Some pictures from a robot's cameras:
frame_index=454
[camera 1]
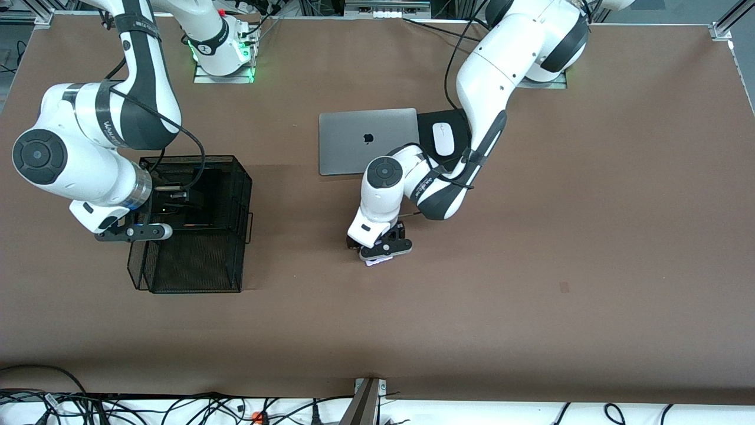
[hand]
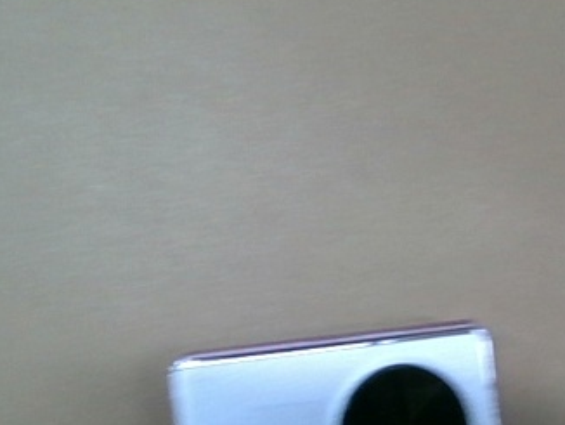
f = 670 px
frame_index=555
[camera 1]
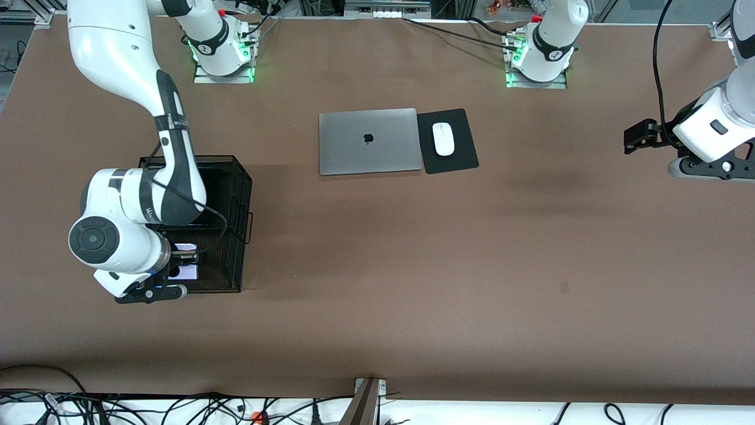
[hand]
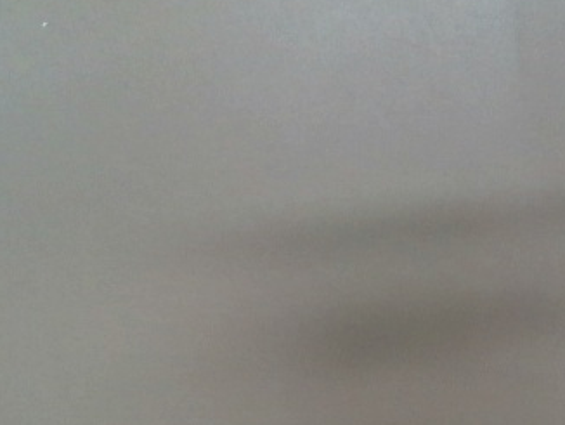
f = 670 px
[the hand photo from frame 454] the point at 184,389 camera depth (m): 0.16
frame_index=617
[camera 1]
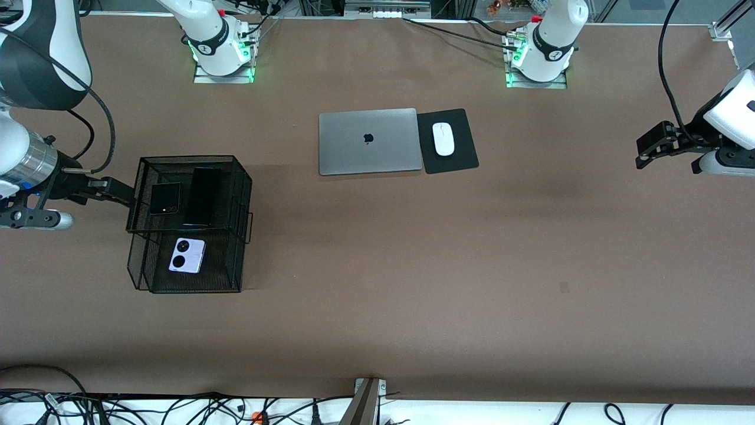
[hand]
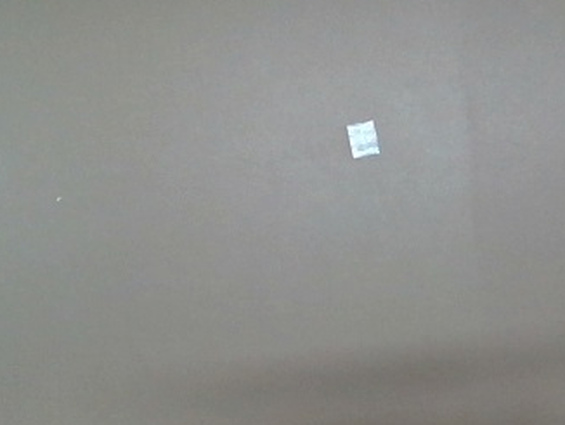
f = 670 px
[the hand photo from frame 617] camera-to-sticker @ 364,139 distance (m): 0.60
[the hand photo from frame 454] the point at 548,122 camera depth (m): 0.17
